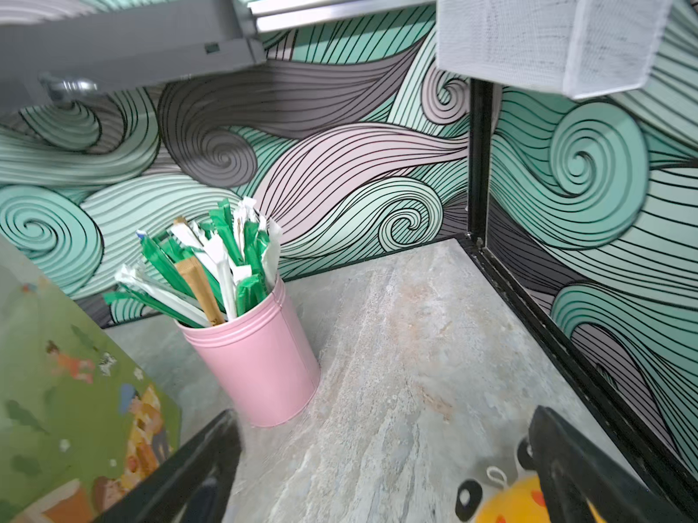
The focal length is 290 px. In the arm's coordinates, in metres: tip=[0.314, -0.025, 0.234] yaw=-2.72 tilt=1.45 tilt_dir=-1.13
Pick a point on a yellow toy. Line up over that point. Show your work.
Yellow toy: pixel (511, 502)
Where the gripper would land: below the image
Offset right in the image ≈ 0.069 m
Offset up in the image ≈ 0.030 m
Image right, in the arm's axes = (cos(yaw), sin(yaw)) = (cos(-2.72), sin(-2.72)) = (-0.912, -0.409)
Image up, in the arm's axes = (-sin(yaw), cos(yaw)) = (0.409, -0.912)
Move = offset right * image right + offset up * image up = 0.069 * (-0.912, -0.409) + 0.030 * (0.409, -0.912) = (-0.051, -0.056) m
Target = tip + move = (0.314, -0.025) + (-0.051, -0.056) = (0.263, -0.081) m
Distance to move = sqrt((-0.051)^2 + (-0.056)^2) = 0.076 m
Already lined up (within 0.02 m)? 0.076 >= 0.02, so no
